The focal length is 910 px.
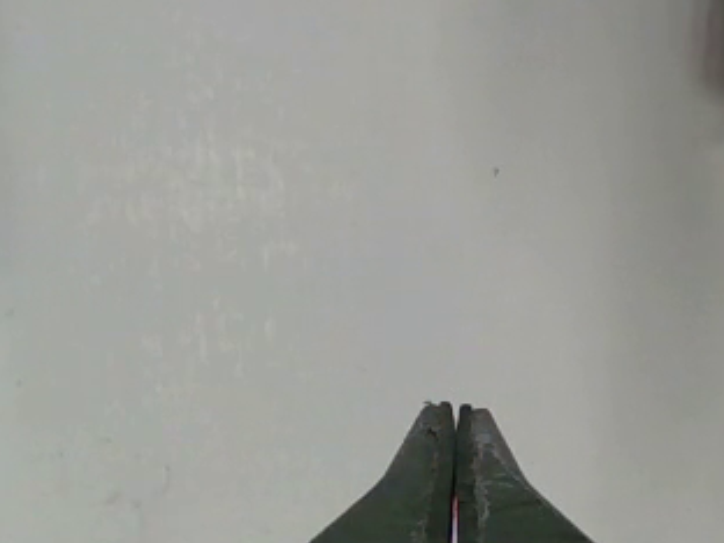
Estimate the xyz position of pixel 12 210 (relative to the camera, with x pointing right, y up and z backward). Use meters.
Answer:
(-0.078, 0.014, -0.215)

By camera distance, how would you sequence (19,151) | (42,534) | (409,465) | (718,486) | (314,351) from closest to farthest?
(409,465) < (19,151) < (42,534) < (314,351) < (718,486)

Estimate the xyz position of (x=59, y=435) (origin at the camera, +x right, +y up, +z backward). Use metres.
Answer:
(-0.074, -0.040, -0.231)

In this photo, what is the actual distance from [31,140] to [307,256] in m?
0.076

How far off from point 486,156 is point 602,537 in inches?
6.53

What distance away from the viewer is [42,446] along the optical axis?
23.0cm

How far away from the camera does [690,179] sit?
328 mm

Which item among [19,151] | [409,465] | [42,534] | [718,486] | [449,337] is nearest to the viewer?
[409,465]

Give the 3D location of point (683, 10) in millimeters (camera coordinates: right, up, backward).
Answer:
(111, 91, -307)

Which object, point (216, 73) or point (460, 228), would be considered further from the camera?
point (460, 228)

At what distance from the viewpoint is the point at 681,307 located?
341mm

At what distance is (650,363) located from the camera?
33.9 centimetres

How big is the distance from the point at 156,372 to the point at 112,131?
6.2 centimetres

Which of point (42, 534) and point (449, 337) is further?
point (449, 337)

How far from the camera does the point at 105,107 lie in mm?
220

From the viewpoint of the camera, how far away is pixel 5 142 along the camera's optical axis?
212 millimetres

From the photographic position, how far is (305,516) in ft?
0.897

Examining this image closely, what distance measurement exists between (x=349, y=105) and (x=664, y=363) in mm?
172

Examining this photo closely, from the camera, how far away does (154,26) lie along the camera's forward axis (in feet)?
0.728

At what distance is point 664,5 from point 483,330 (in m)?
0.127

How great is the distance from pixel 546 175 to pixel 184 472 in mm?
144

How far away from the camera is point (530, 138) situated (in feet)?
0.936

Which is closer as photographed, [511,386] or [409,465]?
[409,465]
